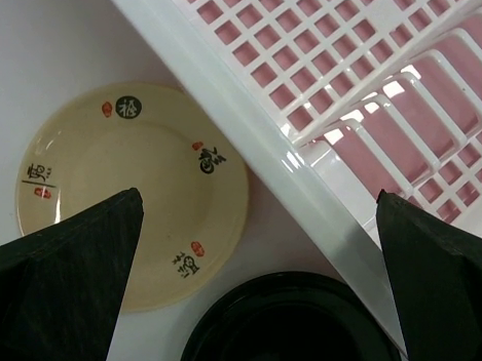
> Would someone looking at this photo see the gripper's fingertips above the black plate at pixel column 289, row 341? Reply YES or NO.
YES
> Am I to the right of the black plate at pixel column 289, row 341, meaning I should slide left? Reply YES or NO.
NO
